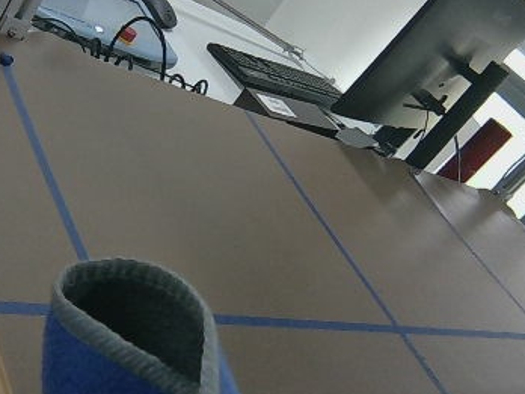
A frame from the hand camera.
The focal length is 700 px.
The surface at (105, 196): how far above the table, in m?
0.000

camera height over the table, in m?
0.330

